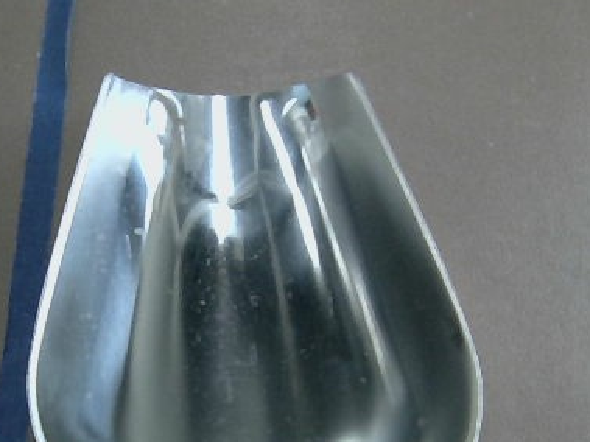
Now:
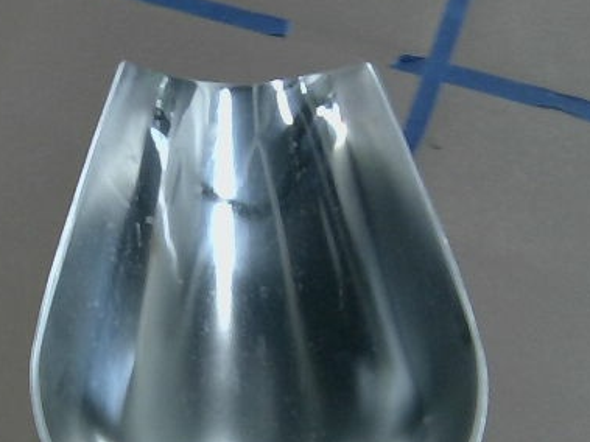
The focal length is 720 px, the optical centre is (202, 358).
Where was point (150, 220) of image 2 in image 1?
moved
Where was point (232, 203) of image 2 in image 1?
moved
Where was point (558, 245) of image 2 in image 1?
[292, 77]
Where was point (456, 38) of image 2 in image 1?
out of view
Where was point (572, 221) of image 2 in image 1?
[301, 45]
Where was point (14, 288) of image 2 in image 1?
out of view
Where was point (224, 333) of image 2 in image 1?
moved
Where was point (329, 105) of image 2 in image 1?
moved
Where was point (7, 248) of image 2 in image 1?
out of view
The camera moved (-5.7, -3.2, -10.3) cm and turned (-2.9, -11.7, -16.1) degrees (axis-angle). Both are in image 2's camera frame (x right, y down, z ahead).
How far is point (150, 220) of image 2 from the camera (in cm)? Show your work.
In image 1: it moved, so can't triangulate
Depth ≈ 16.1 cm
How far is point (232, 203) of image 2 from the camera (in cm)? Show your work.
In image 1: it moved, so can't triangulate
Depth ≈ 16.5 cm
